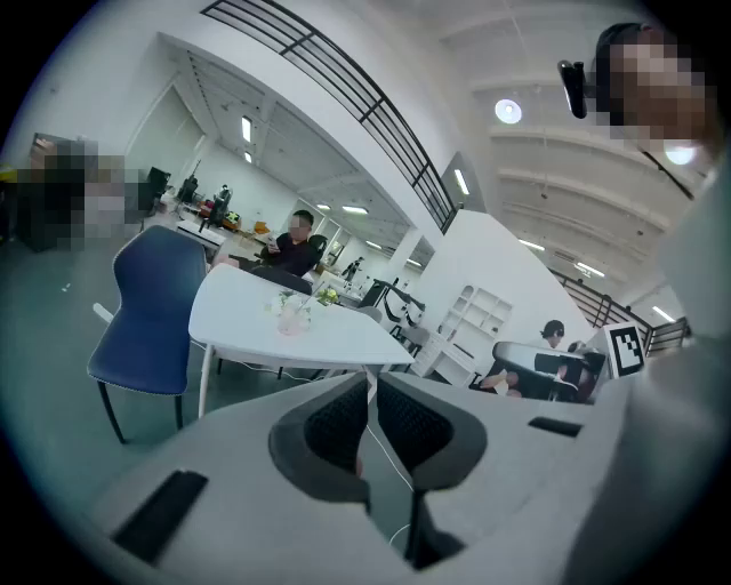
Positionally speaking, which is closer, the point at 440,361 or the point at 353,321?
the point at 353,321

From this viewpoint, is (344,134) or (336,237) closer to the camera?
(344,134)

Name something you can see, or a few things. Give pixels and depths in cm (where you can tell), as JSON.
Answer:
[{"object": "cup", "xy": [290, 318], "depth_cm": 58.9}, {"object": "blue chair", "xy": [154, 315]}]

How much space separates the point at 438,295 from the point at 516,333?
5.336ft

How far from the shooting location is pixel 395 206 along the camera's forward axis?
2.917 meters

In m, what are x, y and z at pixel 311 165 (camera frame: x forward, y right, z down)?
(3.319, -1.281, -2.860)

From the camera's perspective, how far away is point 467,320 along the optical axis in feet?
9.319

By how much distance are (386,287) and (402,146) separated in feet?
8.181

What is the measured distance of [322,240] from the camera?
5.333ft

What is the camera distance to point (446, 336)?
2.998 m

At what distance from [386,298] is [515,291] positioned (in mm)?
2298

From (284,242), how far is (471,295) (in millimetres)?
3122

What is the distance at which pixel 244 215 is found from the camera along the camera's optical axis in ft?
16.111

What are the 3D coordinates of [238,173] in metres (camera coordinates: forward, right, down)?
(4.128, -4.162, -3.783)

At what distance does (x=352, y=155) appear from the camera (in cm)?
202.3

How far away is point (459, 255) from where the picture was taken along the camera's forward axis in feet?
11.140

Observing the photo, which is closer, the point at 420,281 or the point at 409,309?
the point at 409,309

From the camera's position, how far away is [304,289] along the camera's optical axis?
3.456 feet
